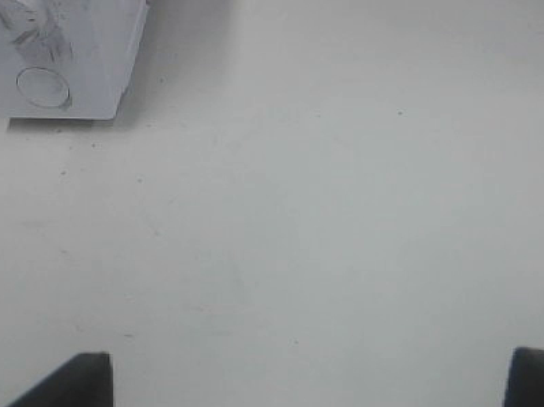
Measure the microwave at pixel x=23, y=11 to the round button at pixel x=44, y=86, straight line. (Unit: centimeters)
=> About 7.1 cm, straight-line.
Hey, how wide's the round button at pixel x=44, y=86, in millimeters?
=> roughly 35 mm
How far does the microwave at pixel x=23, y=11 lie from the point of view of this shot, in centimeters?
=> Approximately 42.8 cm.
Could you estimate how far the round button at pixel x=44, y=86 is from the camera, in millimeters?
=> It's 489 mm away.
